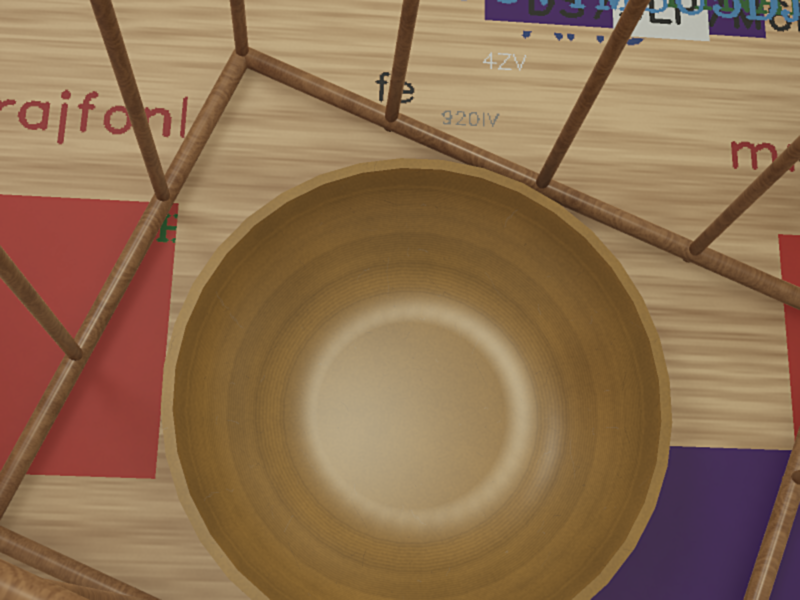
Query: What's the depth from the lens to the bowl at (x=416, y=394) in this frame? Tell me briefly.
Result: It's roughly 32.1 centimetres from the lens.
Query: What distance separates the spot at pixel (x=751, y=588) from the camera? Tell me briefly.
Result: That's 31.1 centimetres.
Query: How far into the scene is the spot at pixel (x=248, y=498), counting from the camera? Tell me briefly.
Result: Somewhere near 29.9 centimetres.
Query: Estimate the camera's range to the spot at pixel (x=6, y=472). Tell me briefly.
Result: Approximately 30.1 centimetres.
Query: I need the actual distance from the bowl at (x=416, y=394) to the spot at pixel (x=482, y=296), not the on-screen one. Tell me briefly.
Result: approx 3.5 centimetres
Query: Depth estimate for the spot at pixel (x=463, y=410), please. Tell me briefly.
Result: Depth: 32.0 centimetres.
